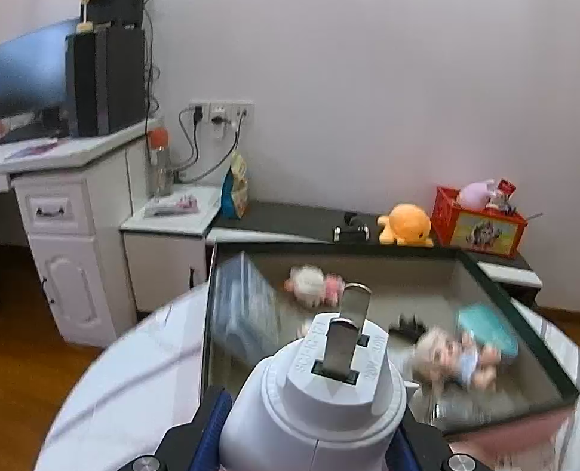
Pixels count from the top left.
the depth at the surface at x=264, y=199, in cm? 148.5 centimeters
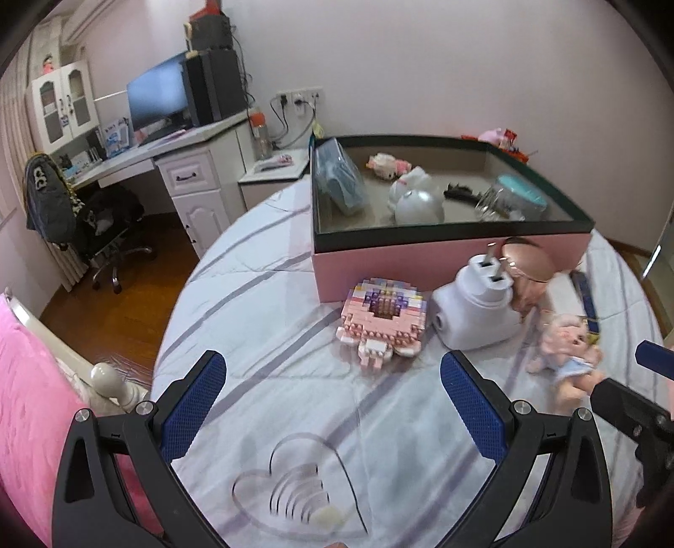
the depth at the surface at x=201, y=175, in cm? 92.7 centimeters
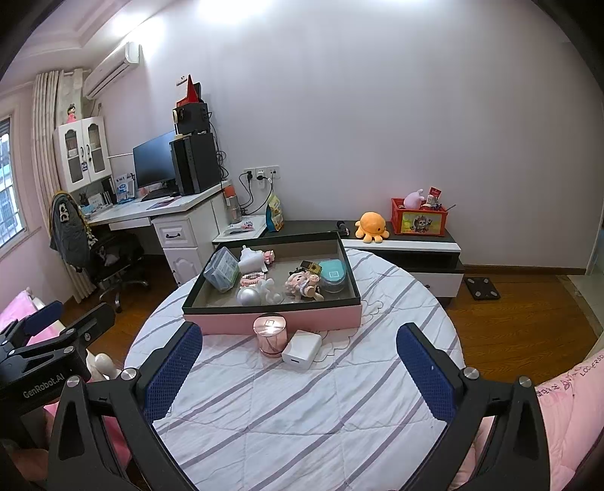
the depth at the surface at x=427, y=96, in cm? 100.5 centimeters
